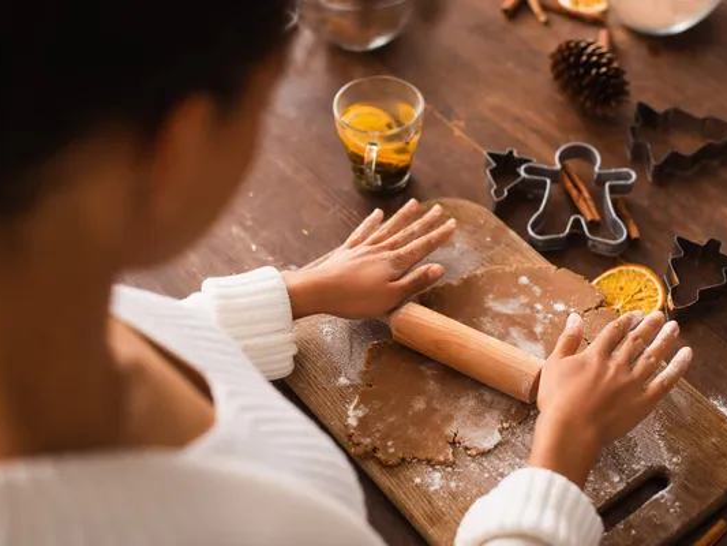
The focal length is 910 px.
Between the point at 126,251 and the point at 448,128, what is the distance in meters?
0.86

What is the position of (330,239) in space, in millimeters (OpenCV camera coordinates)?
(-41, -42, 1140)

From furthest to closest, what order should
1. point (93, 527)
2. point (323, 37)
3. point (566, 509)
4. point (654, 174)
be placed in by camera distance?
1. point (323, 37)
2. point (654, 174)
3. point (566, 509)
4. point (93, 527)

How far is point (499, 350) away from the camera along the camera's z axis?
0.93 metres

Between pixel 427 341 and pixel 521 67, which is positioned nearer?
pixel 427 341

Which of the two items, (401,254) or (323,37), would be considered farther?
(323,37)

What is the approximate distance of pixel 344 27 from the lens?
134 cm

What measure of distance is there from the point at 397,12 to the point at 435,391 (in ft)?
2.07

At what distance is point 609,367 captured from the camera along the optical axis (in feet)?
2.92

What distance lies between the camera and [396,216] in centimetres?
107

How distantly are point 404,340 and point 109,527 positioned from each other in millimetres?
512

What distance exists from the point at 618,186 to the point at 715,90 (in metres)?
0.27

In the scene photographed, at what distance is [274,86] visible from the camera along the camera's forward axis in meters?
0.46

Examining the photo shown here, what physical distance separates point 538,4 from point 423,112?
37 cm

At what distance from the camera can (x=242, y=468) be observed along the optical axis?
0.55 metres

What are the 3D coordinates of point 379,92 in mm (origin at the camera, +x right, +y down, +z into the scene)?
(21, -236, 1191)

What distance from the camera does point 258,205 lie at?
118cm

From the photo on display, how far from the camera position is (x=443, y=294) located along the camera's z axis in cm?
103

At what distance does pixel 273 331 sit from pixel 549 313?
30cm

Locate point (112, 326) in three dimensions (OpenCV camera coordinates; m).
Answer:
(-0.18, 0.04, 0.64)

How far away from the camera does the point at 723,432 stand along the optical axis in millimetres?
913

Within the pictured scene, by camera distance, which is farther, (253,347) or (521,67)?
(521,67)

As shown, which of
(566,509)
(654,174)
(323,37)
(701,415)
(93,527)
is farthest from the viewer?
(323,37)
